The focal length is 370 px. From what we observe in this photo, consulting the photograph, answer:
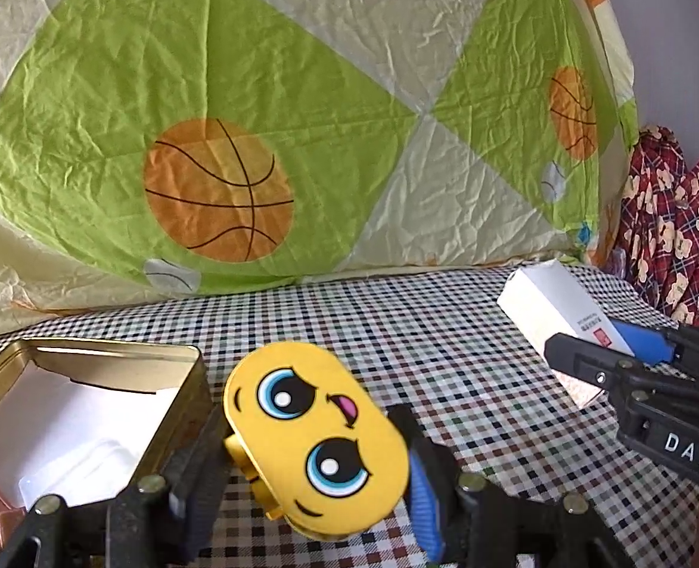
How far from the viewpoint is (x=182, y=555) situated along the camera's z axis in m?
0.06

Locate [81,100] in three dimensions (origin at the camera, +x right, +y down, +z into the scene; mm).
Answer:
(-259, -196, 258)

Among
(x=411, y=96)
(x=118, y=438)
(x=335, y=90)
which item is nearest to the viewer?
(x=118, y=438)

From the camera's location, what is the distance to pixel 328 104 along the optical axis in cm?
35.8

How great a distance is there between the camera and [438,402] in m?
0.26

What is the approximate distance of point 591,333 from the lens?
15.5cm

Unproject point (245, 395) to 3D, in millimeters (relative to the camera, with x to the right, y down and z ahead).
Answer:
(-29, 31, 97)

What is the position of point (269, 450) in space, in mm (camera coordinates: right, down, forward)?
(-20, 43, 86)

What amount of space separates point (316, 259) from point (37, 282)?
1.144ft

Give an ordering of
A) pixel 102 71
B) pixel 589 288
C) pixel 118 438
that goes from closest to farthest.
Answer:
pixel 118 438 < pixel 102 71 < pixel 589 288

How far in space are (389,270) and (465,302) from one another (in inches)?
4.26

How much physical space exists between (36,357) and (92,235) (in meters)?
0.15

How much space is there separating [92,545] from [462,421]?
0.23 metres

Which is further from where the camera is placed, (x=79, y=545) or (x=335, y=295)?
(x=335, y=295)

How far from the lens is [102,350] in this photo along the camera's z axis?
227 millimetres

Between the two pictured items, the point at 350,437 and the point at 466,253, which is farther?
the point at 466,253

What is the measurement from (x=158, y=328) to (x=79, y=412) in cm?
14.5

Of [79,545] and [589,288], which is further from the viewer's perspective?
[589,288]

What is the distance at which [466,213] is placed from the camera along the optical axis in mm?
466

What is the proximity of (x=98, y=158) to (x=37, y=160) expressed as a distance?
0.07 m

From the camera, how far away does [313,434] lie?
0.09 meters

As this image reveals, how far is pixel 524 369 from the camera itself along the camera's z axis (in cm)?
28.9

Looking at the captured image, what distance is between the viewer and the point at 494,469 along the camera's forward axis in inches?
7.48
